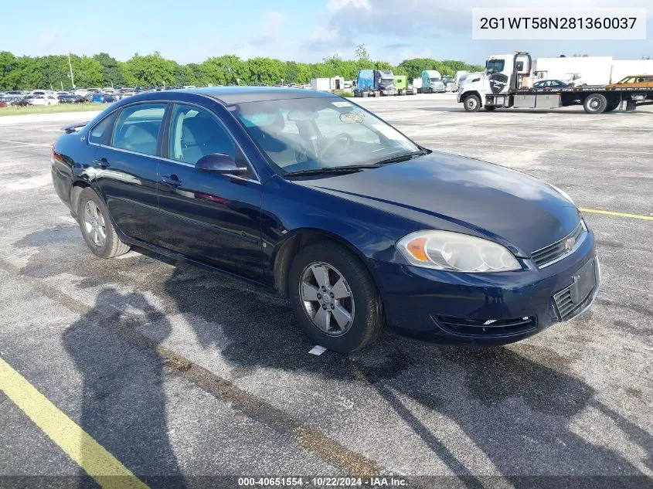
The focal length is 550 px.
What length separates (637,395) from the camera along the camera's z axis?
283 centimetres

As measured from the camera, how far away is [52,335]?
3750mm

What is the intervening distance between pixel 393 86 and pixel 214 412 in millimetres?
65562

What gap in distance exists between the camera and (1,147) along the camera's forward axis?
56.5ft

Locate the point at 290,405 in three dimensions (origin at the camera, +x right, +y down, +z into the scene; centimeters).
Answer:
(-19, 84, 286)

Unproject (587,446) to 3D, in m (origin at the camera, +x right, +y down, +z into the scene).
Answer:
(1.17, 0.91, 2.46)

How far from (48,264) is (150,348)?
2.42m

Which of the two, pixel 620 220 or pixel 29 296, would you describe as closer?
pixel 29 296

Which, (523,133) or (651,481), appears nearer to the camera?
(651,481)

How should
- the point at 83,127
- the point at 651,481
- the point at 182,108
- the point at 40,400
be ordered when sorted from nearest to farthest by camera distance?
the point at 651,481
the point at 40,400
the point at 182,108
the point at 83,127

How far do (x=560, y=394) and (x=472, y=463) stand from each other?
0.78m

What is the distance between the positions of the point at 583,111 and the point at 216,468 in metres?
28.4

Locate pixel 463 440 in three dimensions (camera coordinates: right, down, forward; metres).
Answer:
(0.63, 0.91, 2.53)

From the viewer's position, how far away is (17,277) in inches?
196

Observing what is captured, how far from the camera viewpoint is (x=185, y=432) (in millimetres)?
2654

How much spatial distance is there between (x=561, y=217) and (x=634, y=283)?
4.92 feet

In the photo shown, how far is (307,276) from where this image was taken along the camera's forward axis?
134 inches

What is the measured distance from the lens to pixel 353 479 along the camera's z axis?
2316 millimetres

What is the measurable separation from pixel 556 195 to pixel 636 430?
1.68 meters

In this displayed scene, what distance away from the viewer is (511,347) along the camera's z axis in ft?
11.1

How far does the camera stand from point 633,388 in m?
2.90

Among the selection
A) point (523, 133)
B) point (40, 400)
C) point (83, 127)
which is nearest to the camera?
point (40, 400)

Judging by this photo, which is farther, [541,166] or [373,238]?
[541,166]
